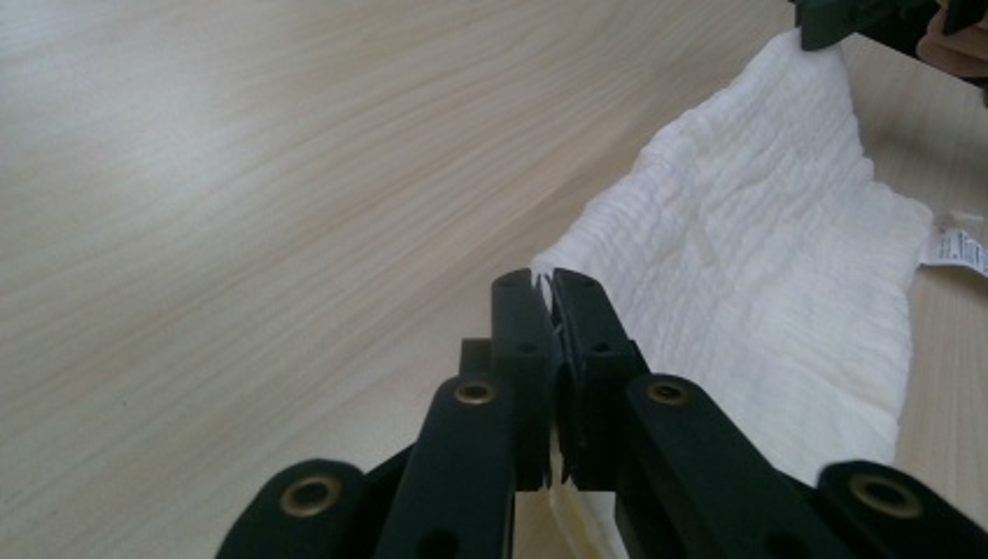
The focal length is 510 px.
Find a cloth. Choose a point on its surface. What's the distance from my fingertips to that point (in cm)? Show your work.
Where the fingertips would meet: pixel (537, 313), depth ≈ 11.4 cm
Cloth: pixel (749, 243), depth ≈ 22.7 cm
Ahead = object depth - fingertip depth = 22.7 - 11.4 = 11.3 cm
Right of the fingertips ≈ 10.5 cm
Down from the fingertips ≈ -2.4 cm
Straight-line distance = √(ahead² + right² + down²) = √(11.3² + 10.5² + (-2.4)²) = 15.6 cm
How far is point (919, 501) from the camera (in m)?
0.054
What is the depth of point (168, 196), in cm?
19.4
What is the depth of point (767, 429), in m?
0.176
